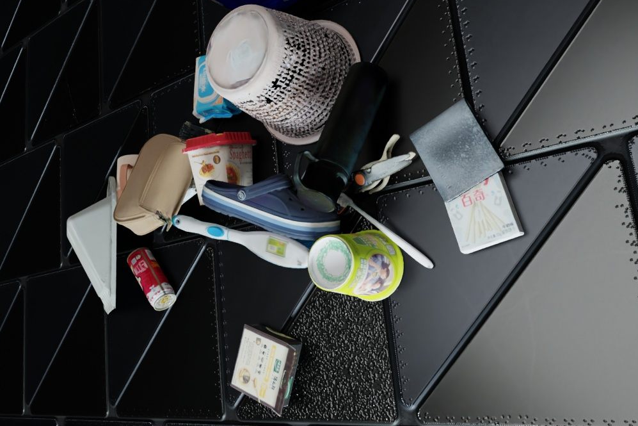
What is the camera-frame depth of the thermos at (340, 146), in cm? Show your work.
Opposite edges: (378, 66), (306, 205)
Physical size parallel to the image plane ≈ 23.4 cm
Size in pixels = sqrt((378 - 306)^2 + (205 - 66)^2) = 157 px
Focal length ≈ 590 px
Distance from the camera = focal length * physical size / size in pixels = 590 * 23.4 / 157 = 87.9 cm
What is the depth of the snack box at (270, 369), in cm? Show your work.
Opposite edges: (274, 330), (257, 401)
Physical size parallel to the image plane ≈ 12.4 cm
Size in pixels = sqrt((274 - 257)^2 + (401 - 330)^2) = 73 px
Distance from the camera = focal length * physical size / size in pixels = 590 * 12.4 / 73 = 100.2 cm
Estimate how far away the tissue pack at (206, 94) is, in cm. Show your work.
Opposite edges: (196, 58), (234, 115)
Physical size parallel to the image plane ≈ 13.5 cm
Size in pixels = sqrt((234 - 196)^2 + (115 - 58)^2) = 69 px
Distance from the camera = focal length * physical size / size in pixels = 590 * 13.5 / 69 = 115.4 cm
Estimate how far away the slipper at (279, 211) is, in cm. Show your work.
Opposite edges: (206, 181), (339, 231)
Physical size parallel to the image plane ≈ 23.3 cm
Size in pixels = sqrt((339 - 206)^2 + (231 - 181)^2) = 142 px
Distance from the camera = focal length * physical size / size in pixels = 590 * 23.3 / 142 = 96.8 cm
